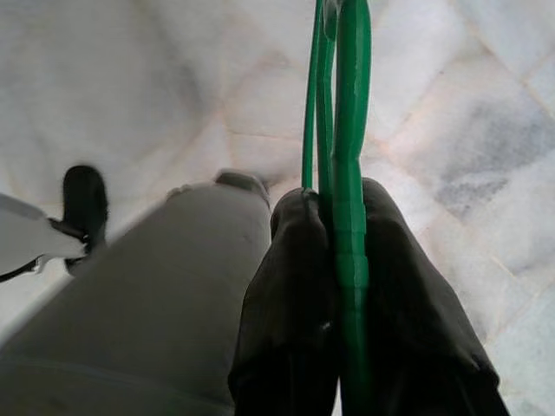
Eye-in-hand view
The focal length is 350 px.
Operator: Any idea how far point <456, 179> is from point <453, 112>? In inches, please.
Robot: about 4.6 in
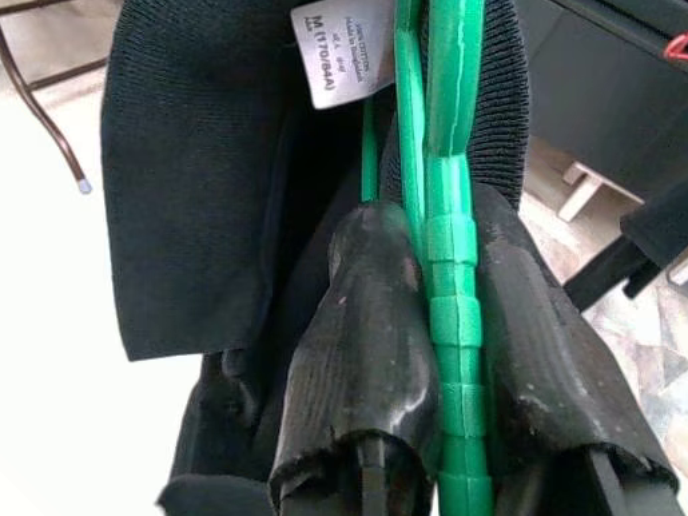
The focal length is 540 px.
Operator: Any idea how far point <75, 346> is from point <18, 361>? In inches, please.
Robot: about 3.1 in
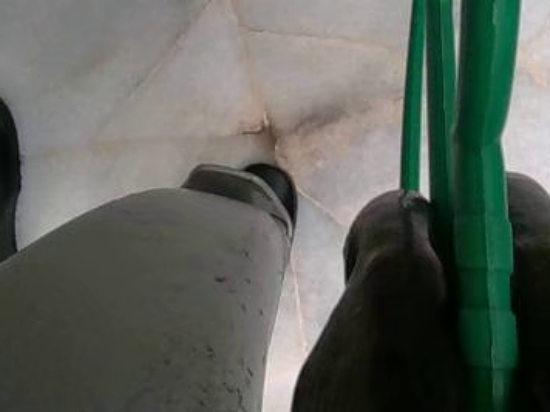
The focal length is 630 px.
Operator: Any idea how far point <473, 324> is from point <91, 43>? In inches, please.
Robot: about 23.4 in
